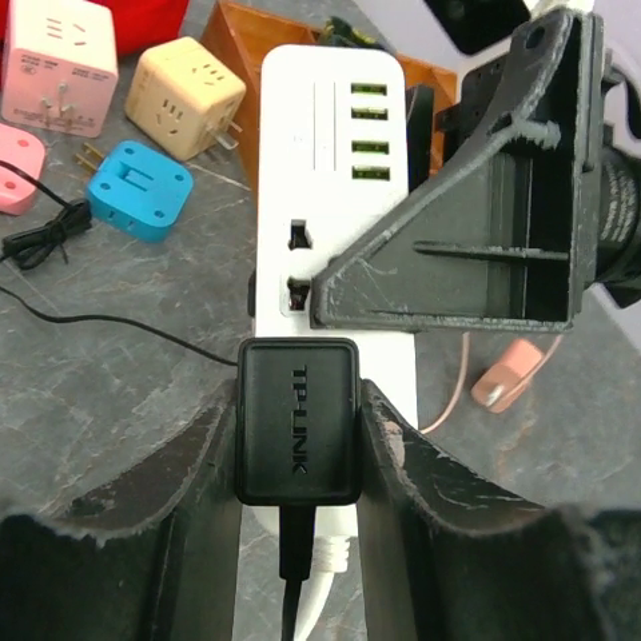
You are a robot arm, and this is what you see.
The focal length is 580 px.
At what distance from the camera does the plug at x=187, y=92 appear? [cm] Number only.
Answer: 37.9
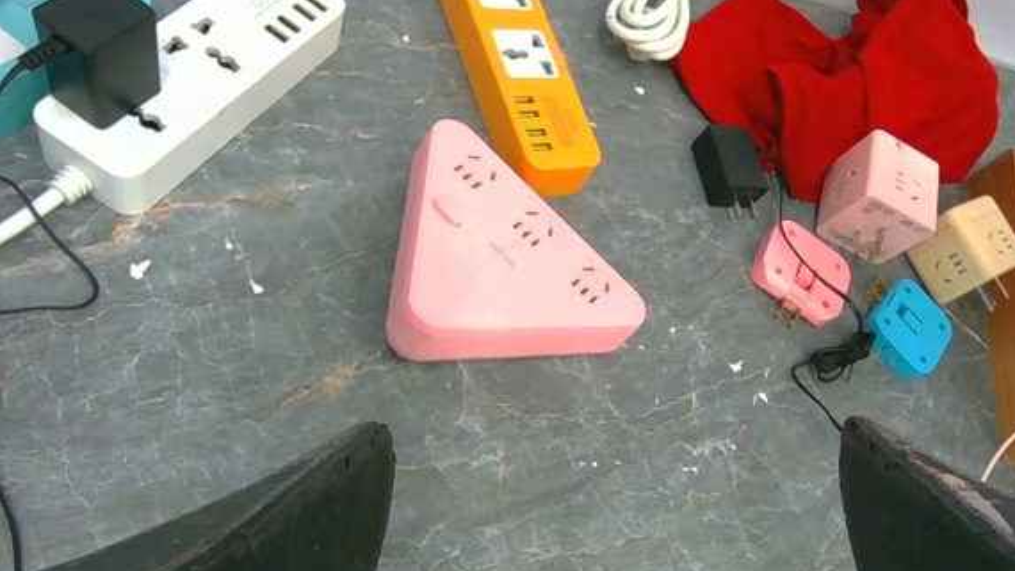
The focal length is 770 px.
At what distance from the camera does the pink adapter at x=508, y=290 appear? [cm] Number only.
Answer: 37.0
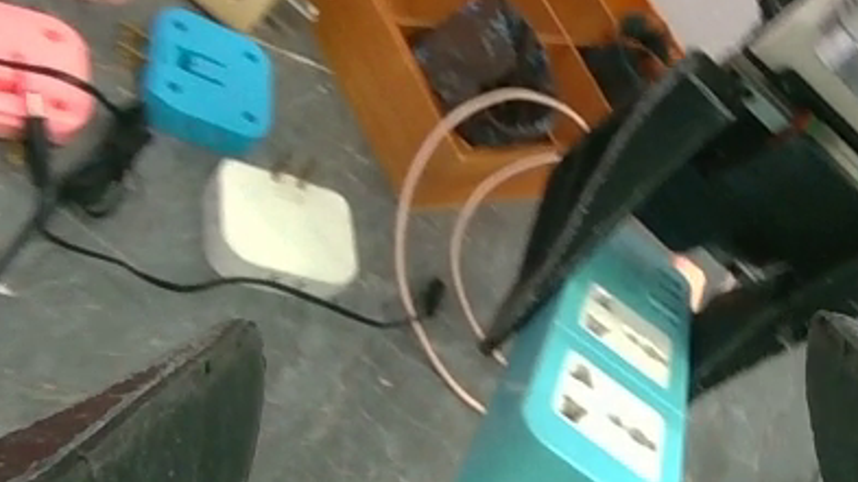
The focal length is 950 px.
At what distance from the camera does the blue plug at x=210, y=64 appear? [cm] Number only.
Answer: 42.7
